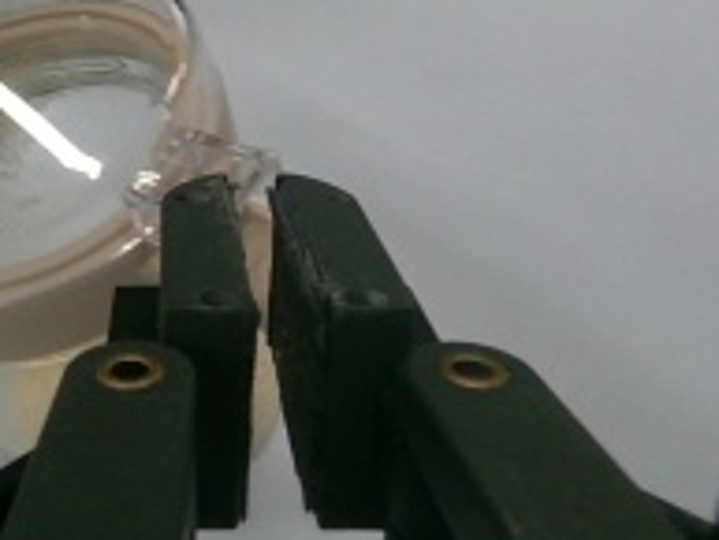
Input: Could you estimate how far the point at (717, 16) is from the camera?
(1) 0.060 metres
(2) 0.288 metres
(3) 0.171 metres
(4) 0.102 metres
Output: 2
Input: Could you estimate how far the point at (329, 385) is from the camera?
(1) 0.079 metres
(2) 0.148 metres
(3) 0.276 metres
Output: 1
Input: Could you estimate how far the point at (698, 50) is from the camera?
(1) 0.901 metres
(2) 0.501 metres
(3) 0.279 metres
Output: 3
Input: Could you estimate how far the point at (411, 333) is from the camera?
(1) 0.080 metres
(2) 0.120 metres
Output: 1
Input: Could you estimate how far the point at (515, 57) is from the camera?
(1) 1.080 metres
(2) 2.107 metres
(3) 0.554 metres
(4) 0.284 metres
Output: 4
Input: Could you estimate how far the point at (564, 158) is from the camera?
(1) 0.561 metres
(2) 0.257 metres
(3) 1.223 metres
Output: 2
